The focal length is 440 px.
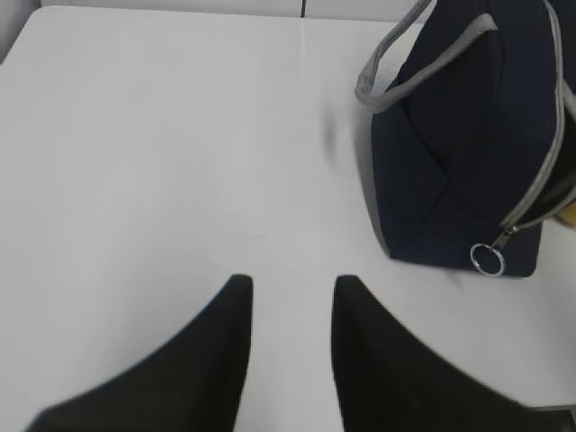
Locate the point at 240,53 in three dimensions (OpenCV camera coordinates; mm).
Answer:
(-68, -212, 638)

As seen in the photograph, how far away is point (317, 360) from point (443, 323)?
0.387ft

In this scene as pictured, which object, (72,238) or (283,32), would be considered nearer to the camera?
(72,238)

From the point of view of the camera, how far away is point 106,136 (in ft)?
1.678

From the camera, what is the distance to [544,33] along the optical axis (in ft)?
1.009

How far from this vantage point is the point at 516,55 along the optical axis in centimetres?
30.0

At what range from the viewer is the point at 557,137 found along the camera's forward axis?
11.47 inches

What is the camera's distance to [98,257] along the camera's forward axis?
0.409m

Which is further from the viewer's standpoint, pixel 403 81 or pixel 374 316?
pixel 403 81

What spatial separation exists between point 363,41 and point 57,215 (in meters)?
0.491

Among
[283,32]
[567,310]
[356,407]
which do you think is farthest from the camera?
[283,32]

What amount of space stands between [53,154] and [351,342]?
481 mm

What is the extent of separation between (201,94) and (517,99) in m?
0.390

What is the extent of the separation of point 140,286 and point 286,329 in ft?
0.441

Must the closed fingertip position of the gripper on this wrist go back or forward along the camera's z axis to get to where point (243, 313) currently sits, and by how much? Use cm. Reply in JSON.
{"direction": "back", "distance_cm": 2.5}

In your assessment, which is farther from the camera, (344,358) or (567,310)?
(567,310)

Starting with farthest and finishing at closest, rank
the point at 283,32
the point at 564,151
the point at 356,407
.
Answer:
1. the point at 283,32
2. the point at 564,151
3. the point at 356,407

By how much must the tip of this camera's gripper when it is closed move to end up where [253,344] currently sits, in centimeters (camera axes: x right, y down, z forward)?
(-3.1, 8.3, 24.7)

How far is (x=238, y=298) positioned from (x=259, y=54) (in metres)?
0.589

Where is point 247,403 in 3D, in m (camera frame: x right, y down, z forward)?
(-0.030, 0.153, 0.338)

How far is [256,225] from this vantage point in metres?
0.445

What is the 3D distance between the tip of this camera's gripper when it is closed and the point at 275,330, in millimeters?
268

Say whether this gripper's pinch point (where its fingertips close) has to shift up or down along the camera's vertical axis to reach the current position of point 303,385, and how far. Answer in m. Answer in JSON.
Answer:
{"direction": "down", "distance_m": 0.109}

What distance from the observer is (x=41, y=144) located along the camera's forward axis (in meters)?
0.496

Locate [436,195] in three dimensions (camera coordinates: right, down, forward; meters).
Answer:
(0.121, -0.005, 0.363)

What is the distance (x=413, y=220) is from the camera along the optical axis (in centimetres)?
39.2

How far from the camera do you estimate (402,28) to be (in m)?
0.410
